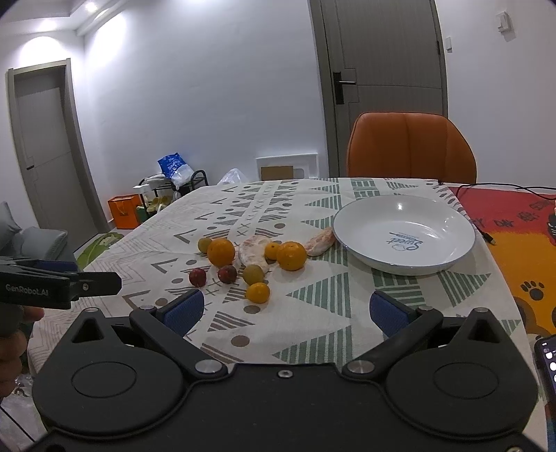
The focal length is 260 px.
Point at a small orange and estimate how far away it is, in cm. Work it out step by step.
Location: (258, 292)
Edges: (245, 293), (270, 293)
Size in the image = 270 - 245 = 25 px
True size ≈ 2.9 cm
Depth = focal length * true size / size in the image = 260 * 2.9 / 25 = 30.2 cm
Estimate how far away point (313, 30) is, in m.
1.368
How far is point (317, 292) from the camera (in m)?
0.292
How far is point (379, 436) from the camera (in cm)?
3.4
